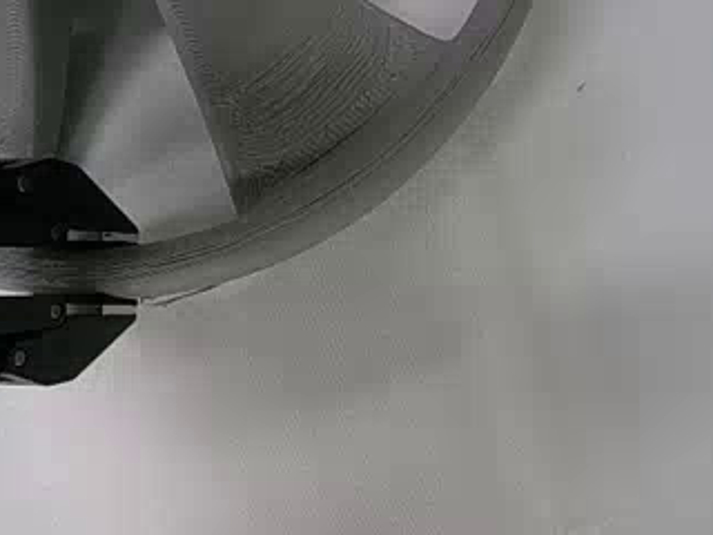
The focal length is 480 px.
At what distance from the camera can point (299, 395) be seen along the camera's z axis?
0.174 m

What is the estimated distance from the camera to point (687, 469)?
0.175 m

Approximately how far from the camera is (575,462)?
17.4 cm

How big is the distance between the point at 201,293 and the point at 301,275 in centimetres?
3.8

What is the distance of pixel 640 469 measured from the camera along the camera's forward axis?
17.5cm

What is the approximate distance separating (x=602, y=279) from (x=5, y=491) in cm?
23.5

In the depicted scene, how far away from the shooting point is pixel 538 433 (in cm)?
17.5

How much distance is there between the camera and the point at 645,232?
179 mm

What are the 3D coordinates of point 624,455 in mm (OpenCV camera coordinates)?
(95, 67, 175)

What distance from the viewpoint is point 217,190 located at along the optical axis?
0.177 meters

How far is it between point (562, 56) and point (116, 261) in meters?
0.170

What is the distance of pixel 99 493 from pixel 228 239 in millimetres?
120

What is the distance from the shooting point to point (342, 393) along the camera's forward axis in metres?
0.175

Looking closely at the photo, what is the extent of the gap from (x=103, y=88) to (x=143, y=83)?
16 millimetres

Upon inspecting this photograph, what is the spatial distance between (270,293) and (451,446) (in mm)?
86

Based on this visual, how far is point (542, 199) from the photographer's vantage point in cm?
17.9

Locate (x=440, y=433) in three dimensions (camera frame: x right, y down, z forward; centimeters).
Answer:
(3.0, 6.0, 17.4)

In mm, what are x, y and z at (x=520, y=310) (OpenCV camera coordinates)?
(59, 16, 177)
